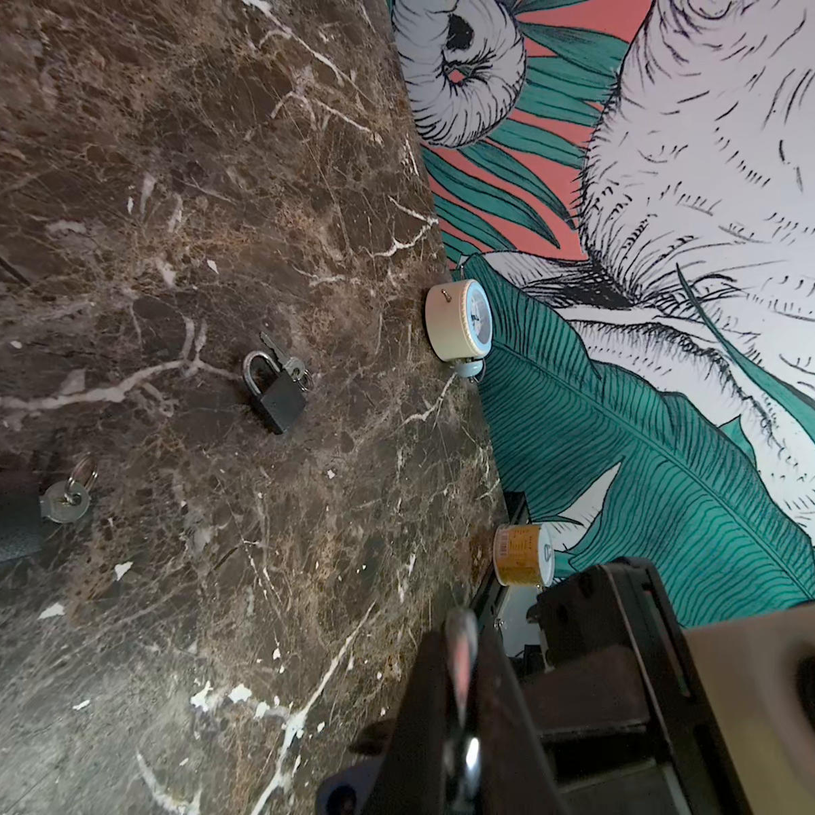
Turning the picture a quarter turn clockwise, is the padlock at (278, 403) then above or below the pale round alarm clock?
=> above
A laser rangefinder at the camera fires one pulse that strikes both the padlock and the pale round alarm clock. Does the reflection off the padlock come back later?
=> no
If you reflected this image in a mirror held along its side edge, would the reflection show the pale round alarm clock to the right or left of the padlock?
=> left
